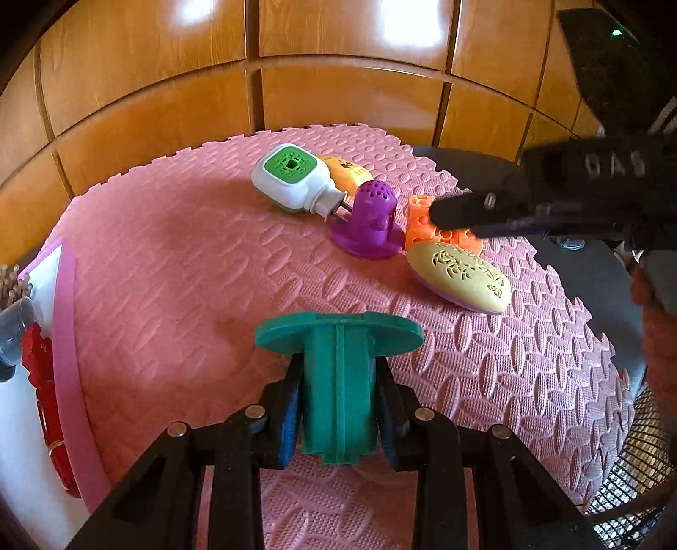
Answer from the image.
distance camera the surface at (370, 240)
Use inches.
7.3
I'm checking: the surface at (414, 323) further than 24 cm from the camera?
No.
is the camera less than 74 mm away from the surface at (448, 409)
No.
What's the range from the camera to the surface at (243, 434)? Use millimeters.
64
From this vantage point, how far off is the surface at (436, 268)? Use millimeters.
146
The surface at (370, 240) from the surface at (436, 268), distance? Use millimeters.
58
